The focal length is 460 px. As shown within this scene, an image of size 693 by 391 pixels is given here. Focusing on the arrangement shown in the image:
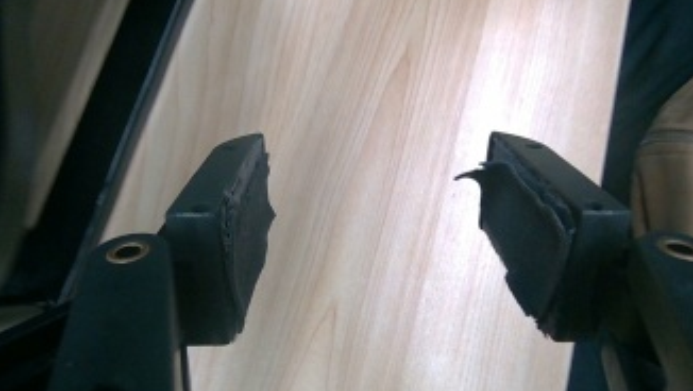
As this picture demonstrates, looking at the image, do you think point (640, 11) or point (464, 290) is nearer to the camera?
point (464, 290)

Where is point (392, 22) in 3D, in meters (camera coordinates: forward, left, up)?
(0.260, -0.026, 0.099)

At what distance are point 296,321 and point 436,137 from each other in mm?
122

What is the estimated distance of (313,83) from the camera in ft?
0.83

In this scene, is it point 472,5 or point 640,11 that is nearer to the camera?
point 472,5

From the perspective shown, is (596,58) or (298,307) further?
(596,58)

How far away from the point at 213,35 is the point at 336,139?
0.298 feet

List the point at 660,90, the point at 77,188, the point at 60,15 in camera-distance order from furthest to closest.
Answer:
the point at 660,90 → the point at 60,15 → the point at 77,188

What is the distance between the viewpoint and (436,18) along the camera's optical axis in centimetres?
26.2

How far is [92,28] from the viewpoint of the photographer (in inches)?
9.71

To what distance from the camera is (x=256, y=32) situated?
0.26 metres

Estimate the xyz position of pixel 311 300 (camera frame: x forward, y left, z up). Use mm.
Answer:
(236, 18, -53)

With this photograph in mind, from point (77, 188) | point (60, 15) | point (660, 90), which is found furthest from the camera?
point (660, 90)

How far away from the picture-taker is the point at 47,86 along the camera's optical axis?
242mm

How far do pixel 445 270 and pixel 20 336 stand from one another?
199mm

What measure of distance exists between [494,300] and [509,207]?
15.4 cm

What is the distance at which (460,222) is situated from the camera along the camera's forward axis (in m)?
0.24

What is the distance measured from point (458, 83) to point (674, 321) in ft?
0.70

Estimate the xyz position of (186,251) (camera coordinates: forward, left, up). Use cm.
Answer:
(7.9, 2.7, -1.0)

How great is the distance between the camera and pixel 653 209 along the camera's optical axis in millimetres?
297

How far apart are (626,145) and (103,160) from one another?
33.8 cm

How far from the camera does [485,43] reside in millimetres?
261

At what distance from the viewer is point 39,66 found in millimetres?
243
